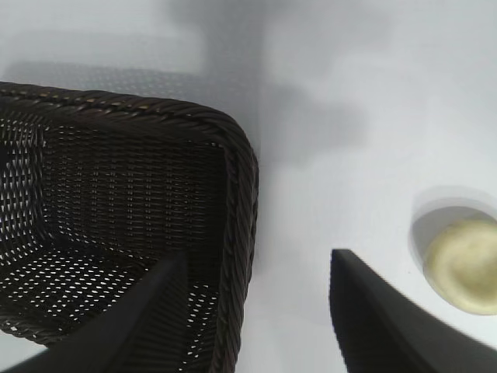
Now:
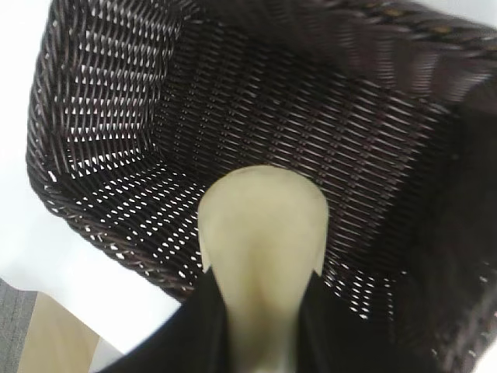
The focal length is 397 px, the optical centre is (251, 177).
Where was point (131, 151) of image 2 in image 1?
[28, 244]
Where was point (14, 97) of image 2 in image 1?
out of view
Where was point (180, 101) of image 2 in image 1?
[57, 193]
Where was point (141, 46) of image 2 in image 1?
[12, 161]
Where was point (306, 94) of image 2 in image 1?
[141, 161]
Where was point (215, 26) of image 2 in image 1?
[67, 130]
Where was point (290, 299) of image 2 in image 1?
moved
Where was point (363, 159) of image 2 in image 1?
[190, 199]
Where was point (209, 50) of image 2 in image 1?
[66, 148]
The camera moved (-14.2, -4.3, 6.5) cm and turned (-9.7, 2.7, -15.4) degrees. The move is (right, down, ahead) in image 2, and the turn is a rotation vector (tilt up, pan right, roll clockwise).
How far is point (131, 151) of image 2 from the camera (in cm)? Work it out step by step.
Match in image 1: (28, 244)
Lens distortion: small
Without the rotation = (28, 244) rotated by (9.7, -2.7, 15.4) degrees = (2, 112)
Parallax in x = 2 − 131 = -129 px
Pixels from centre = 2 − 251 = -249 px
Depth = (focal length × move right − pixels from centre × move ahead) / parallax = (397 × (-14.2) − (-249) × 6.5) / (-129) = (-5637.4 − (-1618.5)) / (-129) = -4018.9 / (-129) = 31.2 cm
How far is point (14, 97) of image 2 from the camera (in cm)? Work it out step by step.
Match in image 1: out of view, so can't triangulate
Estimated depth ≈ 41.8 cm
